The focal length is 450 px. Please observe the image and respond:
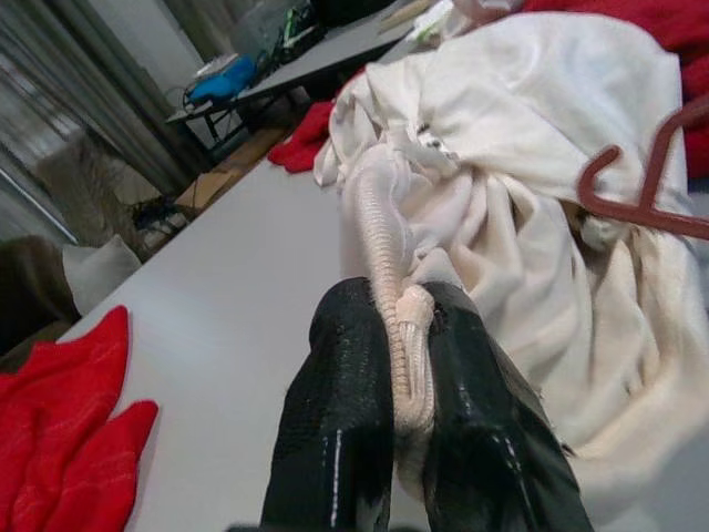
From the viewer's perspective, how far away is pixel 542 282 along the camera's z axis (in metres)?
0.189

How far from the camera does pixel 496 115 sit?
28.9 cm

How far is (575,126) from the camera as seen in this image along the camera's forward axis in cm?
25.0

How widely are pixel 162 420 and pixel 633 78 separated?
1.260 ft

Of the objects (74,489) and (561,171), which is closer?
(561,171)

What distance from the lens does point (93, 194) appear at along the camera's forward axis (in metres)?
1.180

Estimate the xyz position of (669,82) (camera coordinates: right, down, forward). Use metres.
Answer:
(0.158, -0.094, 0.225)

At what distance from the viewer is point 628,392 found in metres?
0.166

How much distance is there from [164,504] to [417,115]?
0.320m

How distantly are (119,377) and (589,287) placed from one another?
41.1 centimetres

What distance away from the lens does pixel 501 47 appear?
1.113 ft

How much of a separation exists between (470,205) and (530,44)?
0.185m

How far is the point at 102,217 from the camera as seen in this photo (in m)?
1.213

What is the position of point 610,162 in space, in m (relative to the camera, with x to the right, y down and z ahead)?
(0.126, -0.052, 0.220)

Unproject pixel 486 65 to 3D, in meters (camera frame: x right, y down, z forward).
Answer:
(0.096, -0.150, 0.332)

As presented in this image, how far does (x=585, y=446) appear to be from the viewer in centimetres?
15.9

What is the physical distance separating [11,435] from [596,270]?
1.603 feet

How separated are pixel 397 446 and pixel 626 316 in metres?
0.153

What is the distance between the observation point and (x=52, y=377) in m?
0.474

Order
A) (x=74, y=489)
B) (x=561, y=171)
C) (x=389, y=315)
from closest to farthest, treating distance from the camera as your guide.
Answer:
(x=389, y=315), (x=561, y=171), (x=74, y=489)

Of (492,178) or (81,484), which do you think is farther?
(81,484)

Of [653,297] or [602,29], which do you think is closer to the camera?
[653,297]

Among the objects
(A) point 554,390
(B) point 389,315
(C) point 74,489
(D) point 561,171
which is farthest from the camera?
(C) point 74,489
